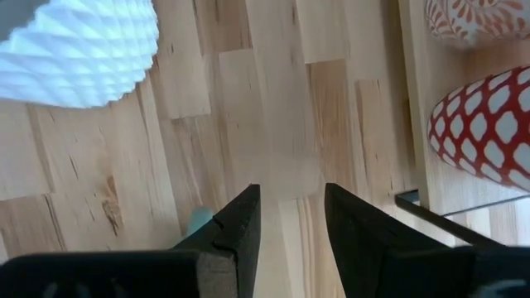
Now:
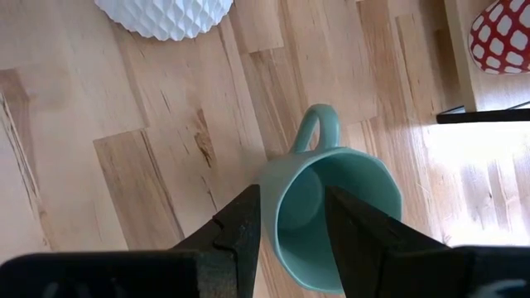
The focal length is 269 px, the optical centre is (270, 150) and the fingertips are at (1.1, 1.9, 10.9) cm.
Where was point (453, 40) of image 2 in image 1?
[412, 121]
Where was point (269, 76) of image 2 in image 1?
[191, 145]
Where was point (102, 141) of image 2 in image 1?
[3, 203]
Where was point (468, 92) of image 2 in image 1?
[423, 177]
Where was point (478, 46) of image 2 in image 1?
[434, 137]
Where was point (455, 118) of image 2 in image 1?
[414, 206]
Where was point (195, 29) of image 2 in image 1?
[102, 98]
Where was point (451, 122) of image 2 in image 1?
[411, 207]
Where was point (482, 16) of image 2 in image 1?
[443, 102]
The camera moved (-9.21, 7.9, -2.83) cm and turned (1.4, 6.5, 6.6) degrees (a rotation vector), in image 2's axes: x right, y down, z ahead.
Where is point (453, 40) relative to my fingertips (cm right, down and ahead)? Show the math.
Same point in image 1: (412, 121)
Lens distortion: small
Corrected for the turn = (412, 121) rotated by (-1.4, -6.5, -6.6) degrees = (371, 115)
Shift in x = 371 − 453 = -82 px
Pixels from centre = 371 − 270 = 101 px
Depth = (focal length × move right − pixels from centre × move ahead) ÷ shift = (269 × (-9.21) − 101 × (-2.83)) ÷ (-82) = (-2477.49 − (-285.83)) ÷ (-82) = -2191.66 ÷ (-82) = 26.7 cm
Right of the camera ≈ 18.4 cm
Down from the camera ≈ -11.0 cm
Offset = (right, down, depth) − fingertips = (18.4, -11.0, 26.7) − (1.1, 1.9, 10.9) = (17.3, -12.9, 15.8) cm
Between the fingers? no
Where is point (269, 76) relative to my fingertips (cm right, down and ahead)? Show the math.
Same point in image 1: (191, 145)
Lens distortion: small
Corrected for the turn = (191, 145) rotated by (-1.4, -6.5, -6.6) degrees = (157, 163)
Shift in x = 157 − 269 = -112 px
Pixels from centre = 157 − 270 = -113 px
Depth = (focal length × move right − pixels from centre × move ahead) ÷ shift = (269 × (-9.21) − (-113) × (-2.83)) ÷ (-112) = (-2477.49 − 319.79) ÷ (-112) = -2797.28 ÷ (-112) = 25.0 cm
Right of the camera = (x − centre x) × depth ÷ focal length = (269 − 270) × 25.0 ÷ 269 = -0.1 cm
Down from the camera = (y − centre y) × depth ÷ focal length = (76 − 150) × 25.0 ÷ 269 = -6.9 cm
Offset = (right, down, depth) − fingertips = (-0.1, -6.9, 25.0) − (1.1, 1.9, 10.9) = (-1.2, -8.8, 14.1) cm
Between the fingers? no
